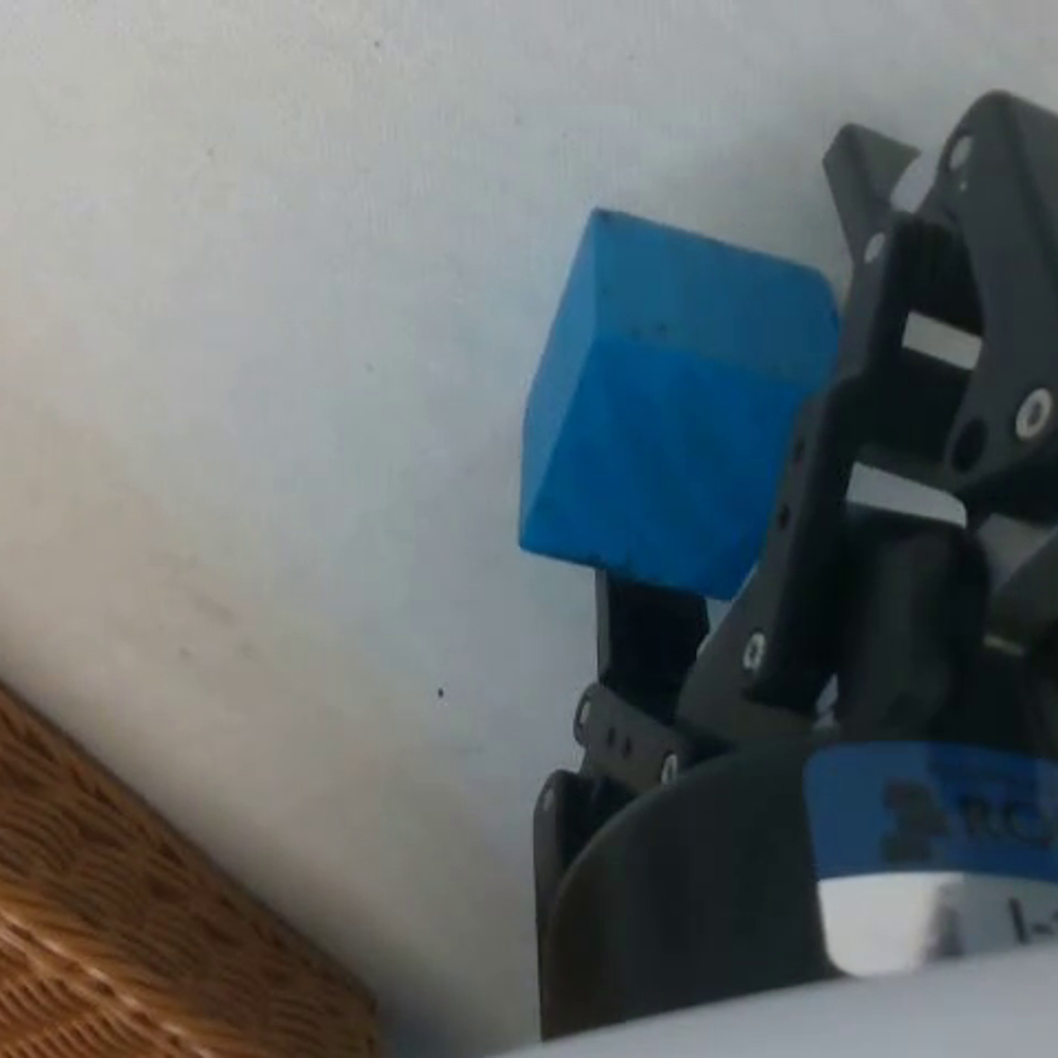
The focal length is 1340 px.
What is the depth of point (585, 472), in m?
0.236
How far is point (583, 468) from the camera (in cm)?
23.5
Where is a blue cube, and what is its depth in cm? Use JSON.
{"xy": [673, 404], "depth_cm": 22.8}
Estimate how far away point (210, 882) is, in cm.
36.6
